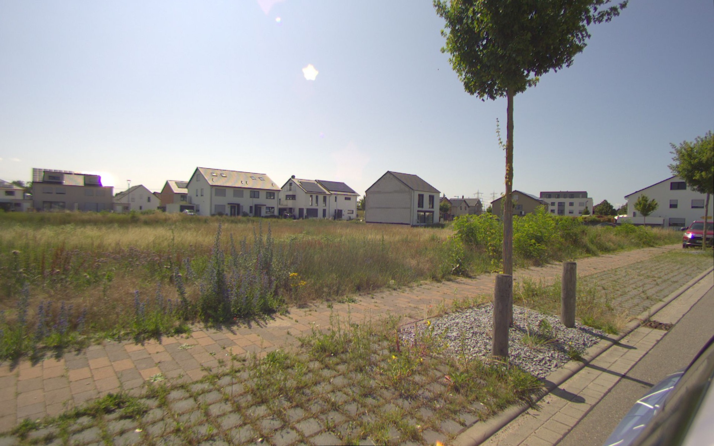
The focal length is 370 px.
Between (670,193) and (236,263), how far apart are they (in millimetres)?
75960

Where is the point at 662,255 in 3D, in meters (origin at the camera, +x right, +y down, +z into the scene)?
(12.65, 1.44, 15.06)

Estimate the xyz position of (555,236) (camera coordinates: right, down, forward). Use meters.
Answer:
(8.53, 0.71, 15.51)

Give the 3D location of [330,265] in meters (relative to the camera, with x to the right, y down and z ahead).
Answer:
(-0.42, 0.86, 7.03)

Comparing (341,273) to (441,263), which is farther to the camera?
(441,263)

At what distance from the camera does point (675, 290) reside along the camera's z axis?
7.93 metres

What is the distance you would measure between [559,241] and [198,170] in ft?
223

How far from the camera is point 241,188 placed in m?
69.7

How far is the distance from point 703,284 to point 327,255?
362 inches

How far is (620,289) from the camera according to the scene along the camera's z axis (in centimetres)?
771

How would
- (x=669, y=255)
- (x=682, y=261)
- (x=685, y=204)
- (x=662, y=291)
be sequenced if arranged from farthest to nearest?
1. (x=685, y=204)
2. (x=669, y=255)
3. (x=682, y=261)
4. (x=662, y=291)

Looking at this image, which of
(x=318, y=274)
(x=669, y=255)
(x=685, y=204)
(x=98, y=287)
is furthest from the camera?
(x=685, y=204)

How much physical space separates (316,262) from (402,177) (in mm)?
61760

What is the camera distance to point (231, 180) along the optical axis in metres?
70.2

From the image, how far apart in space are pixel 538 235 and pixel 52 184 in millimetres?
95767

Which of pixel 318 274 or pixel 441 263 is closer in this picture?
pixel 318 274

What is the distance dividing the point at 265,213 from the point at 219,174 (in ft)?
36.8

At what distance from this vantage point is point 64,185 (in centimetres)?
7941

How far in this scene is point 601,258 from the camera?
43.7ft

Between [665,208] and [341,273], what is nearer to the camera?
[341,273]

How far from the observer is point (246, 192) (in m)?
70.4

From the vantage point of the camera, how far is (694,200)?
2270 inches

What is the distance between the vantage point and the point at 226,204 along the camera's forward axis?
2672 inches
